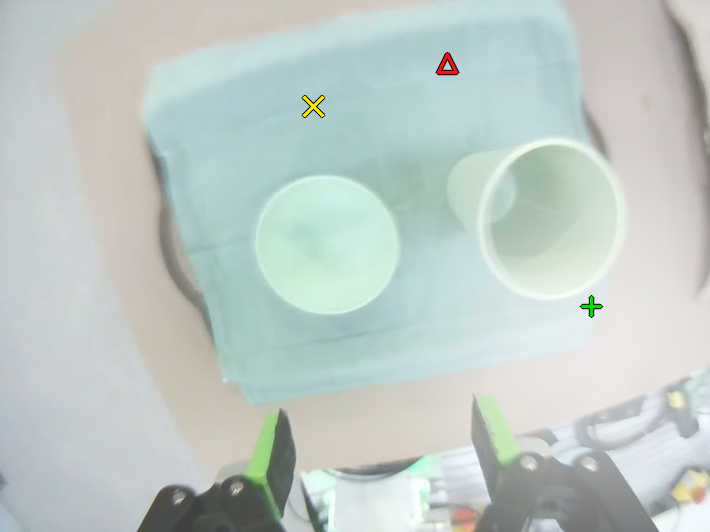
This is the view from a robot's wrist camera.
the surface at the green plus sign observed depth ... 14.4 inches
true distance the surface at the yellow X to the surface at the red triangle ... 4.7 inches
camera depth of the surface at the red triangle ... 11.7 inches
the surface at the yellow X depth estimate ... 12.8 inches
